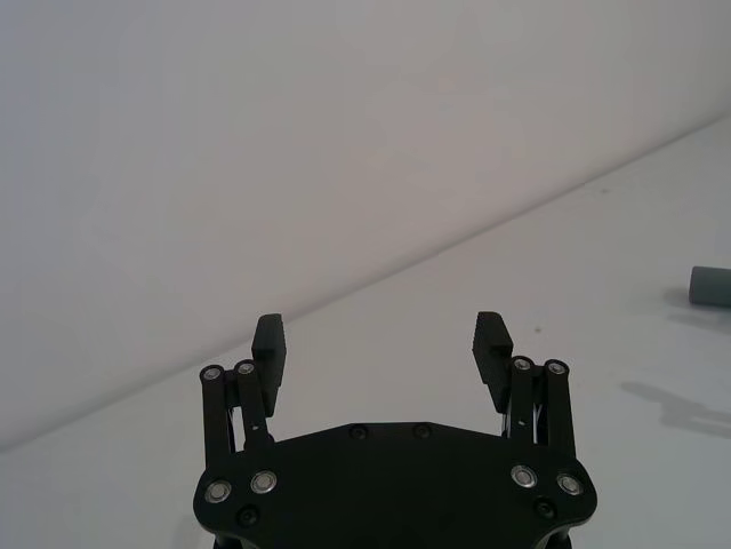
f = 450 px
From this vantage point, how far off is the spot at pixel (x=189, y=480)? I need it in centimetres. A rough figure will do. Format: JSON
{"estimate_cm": 27}
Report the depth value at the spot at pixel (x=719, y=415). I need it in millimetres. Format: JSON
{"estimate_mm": 268}
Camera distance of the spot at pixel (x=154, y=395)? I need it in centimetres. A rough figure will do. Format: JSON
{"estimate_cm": 34}
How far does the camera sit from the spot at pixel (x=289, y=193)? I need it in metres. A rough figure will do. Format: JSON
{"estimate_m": 0.37}
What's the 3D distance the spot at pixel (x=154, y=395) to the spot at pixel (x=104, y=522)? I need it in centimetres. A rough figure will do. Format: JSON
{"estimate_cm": 10}
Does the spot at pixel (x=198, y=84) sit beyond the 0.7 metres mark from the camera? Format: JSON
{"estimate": false}
